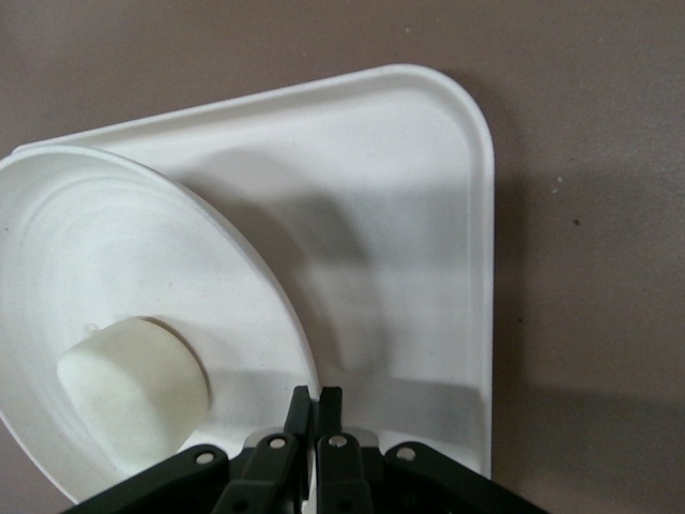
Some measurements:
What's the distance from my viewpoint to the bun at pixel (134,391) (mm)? About 157 millimeters.
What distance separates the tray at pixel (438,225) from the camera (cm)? Roughly 14.3 centimeters from the viewpoint.
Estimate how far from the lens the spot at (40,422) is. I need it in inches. That's 8.1 inches.
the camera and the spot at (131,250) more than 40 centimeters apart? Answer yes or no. No
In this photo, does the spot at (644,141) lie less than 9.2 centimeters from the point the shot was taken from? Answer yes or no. No
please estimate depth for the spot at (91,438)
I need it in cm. Close to 21.7 centimeters.
